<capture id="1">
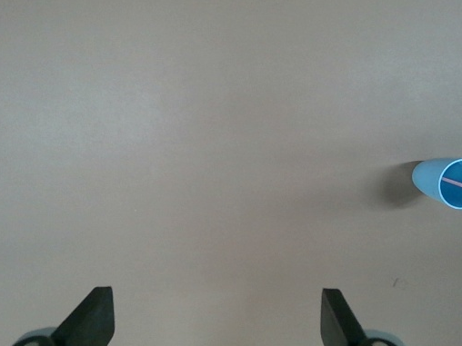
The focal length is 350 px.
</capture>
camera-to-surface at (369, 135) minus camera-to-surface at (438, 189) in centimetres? 8.3
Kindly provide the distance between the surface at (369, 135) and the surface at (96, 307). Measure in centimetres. 57.6
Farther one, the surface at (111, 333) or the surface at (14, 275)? surface at (14, 275)
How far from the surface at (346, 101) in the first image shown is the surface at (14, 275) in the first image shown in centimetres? 66.7
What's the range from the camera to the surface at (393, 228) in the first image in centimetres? 63.4
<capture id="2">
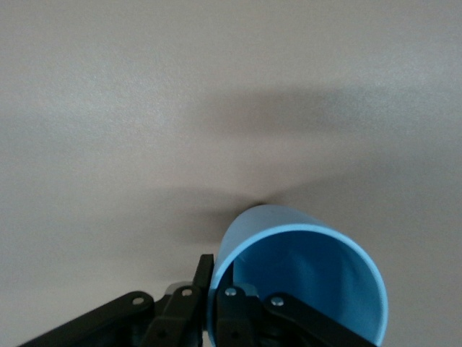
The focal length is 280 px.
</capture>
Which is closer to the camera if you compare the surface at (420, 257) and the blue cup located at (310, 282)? blue cup located at (310, 282)
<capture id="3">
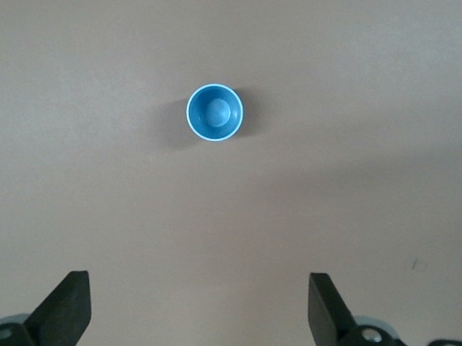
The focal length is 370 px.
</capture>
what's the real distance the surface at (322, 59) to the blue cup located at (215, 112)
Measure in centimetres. 19.6
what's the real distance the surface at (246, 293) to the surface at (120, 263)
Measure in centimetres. 22.3
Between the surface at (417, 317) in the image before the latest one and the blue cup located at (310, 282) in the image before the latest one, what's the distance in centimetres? 12.9
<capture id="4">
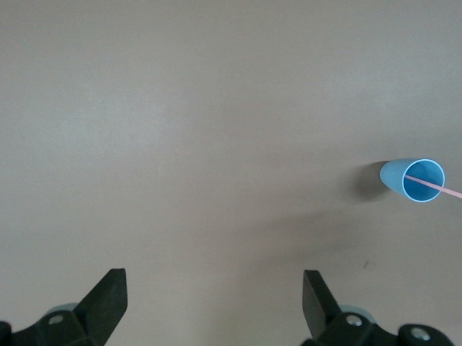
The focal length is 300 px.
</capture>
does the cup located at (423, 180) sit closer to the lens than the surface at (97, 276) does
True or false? True.
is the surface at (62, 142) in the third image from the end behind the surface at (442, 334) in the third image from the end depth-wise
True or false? False.
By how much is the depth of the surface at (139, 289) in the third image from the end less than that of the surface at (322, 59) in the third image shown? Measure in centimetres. 37.3
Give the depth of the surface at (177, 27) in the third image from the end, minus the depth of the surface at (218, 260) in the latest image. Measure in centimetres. -45.6
